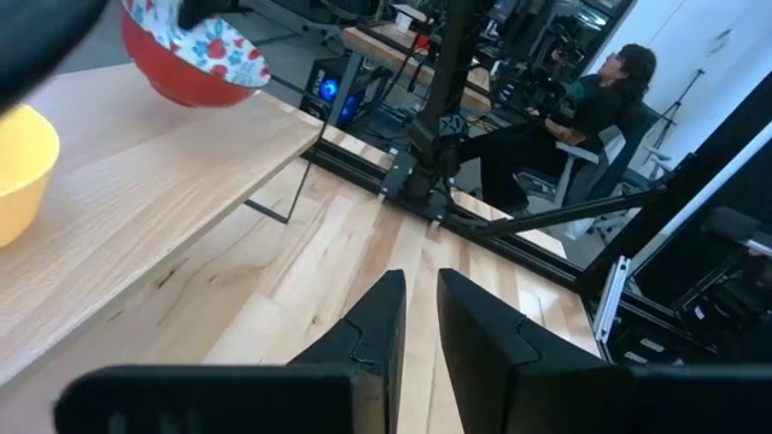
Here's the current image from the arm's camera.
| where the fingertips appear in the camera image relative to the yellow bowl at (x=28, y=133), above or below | below |
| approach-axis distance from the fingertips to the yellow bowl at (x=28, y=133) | 12 cm |
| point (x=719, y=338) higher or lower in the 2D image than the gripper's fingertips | lower |
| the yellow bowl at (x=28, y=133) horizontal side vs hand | left |
